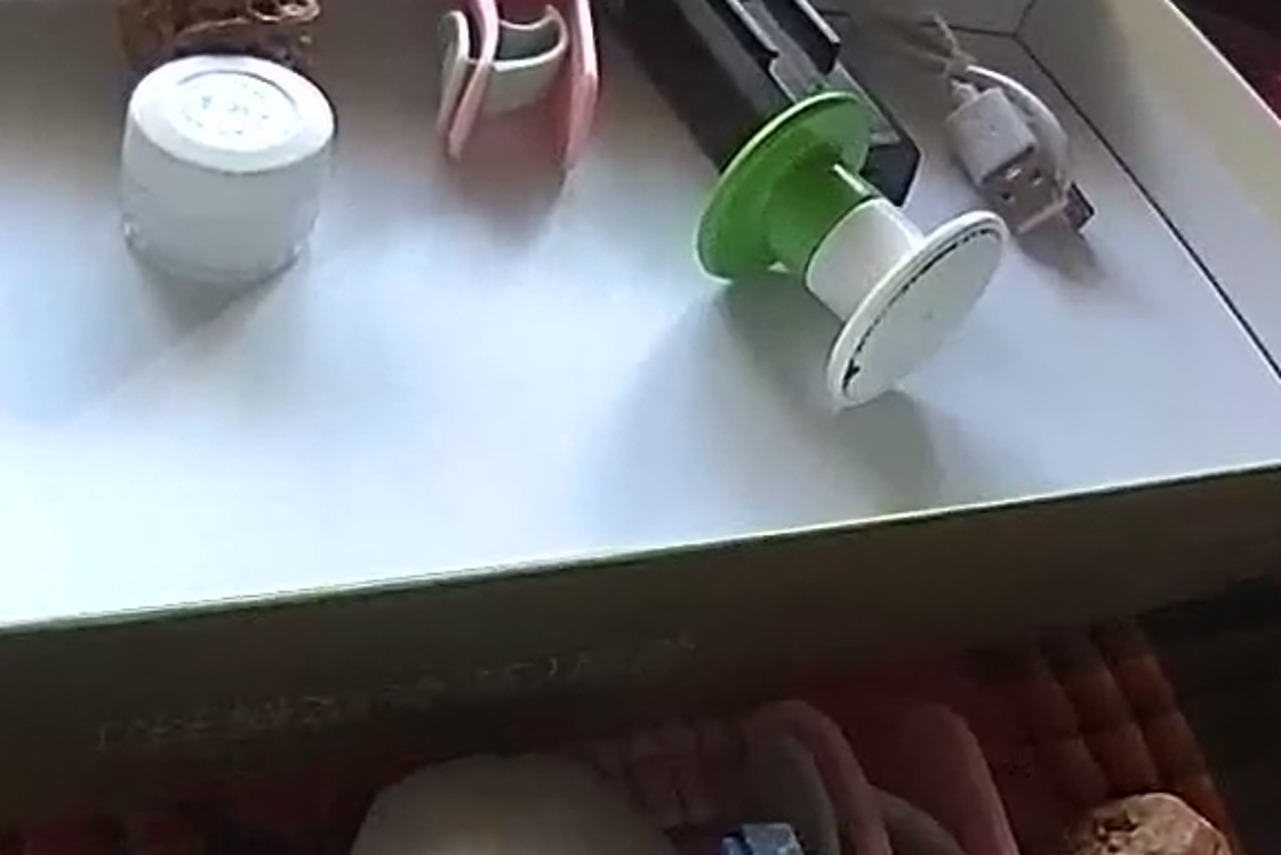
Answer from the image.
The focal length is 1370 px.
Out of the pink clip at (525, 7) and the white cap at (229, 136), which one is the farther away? pink clip
